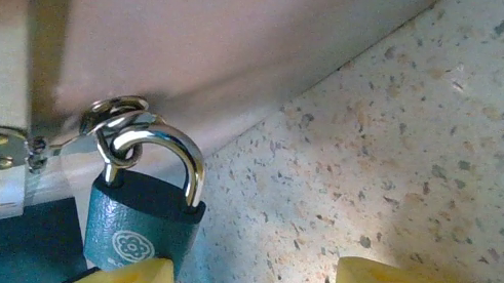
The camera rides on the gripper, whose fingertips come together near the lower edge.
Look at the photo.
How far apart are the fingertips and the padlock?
Approx. 1.1 inches

